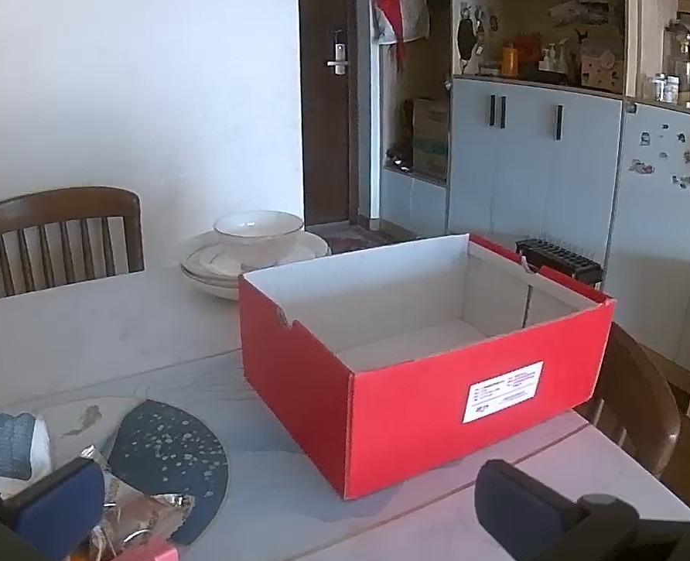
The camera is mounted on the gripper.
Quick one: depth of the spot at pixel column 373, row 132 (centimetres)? 331.5cm.
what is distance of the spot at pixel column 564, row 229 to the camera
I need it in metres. It's roughly 2.297m from the lens.
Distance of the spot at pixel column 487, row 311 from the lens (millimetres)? It's roughly 631mm from the lens.
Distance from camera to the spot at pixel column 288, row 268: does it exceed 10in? yes
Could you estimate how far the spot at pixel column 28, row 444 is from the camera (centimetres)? Depth: 35.9cm.
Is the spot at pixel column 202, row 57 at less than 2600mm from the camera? yes
